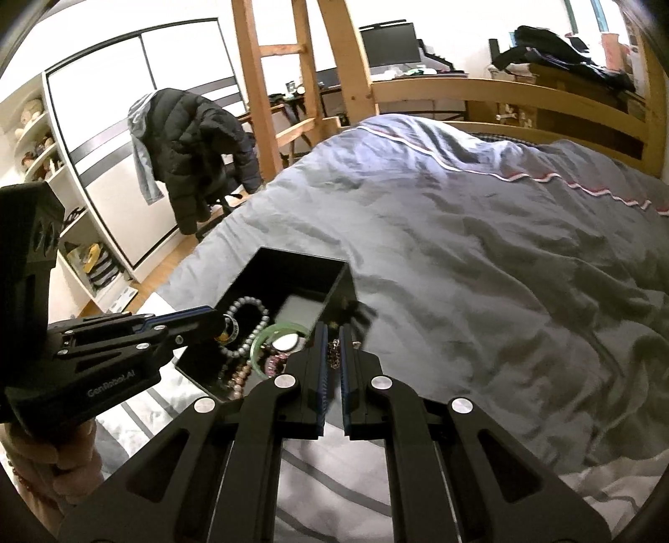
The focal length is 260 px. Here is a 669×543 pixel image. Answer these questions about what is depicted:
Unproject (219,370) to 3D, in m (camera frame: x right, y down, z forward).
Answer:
(-0.131, 0.115, 0.259)

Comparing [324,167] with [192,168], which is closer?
[324,167]

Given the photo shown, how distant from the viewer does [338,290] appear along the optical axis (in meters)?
0.239

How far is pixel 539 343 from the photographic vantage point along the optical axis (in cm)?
18.7

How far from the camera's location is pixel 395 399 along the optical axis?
0.229ft

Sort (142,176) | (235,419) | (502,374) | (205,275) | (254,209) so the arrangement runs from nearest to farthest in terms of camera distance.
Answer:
(235,419)
(502,374)
(205,275)
(254,209)
(142,176)

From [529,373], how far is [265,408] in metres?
0.240

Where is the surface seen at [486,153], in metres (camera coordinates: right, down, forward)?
(0.330, -0.252, 0.451)

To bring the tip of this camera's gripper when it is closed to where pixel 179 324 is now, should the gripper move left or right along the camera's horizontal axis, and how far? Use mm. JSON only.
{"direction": "left", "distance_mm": 93}

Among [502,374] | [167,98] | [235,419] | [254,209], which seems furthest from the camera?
[167,98]

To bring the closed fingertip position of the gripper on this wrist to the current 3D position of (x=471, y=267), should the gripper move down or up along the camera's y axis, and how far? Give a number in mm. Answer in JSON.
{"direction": "up", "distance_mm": 39}

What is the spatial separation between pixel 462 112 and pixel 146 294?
247.1 cm

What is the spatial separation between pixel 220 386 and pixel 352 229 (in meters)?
0.268

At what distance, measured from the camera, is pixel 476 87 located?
516 mm

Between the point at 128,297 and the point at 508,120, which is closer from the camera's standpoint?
the point at 508,120

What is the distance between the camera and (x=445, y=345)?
9.04 inches

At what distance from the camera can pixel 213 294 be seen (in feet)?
1.036

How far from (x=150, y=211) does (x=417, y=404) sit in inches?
85.82

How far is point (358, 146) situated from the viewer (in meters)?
0.460

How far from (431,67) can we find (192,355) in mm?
1999

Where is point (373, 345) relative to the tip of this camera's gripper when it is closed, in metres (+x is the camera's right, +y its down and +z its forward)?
(0.038, 0.040, 0.123)

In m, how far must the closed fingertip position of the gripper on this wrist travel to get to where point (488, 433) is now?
0.088

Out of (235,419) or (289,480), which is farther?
(289,480)

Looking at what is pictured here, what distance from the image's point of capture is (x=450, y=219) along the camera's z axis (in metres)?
0.332

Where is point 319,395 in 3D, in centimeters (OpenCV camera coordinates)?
(-0.5, 4.0, 7.6)

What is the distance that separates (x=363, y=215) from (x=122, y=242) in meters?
1.939

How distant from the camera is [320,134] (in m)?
0.811
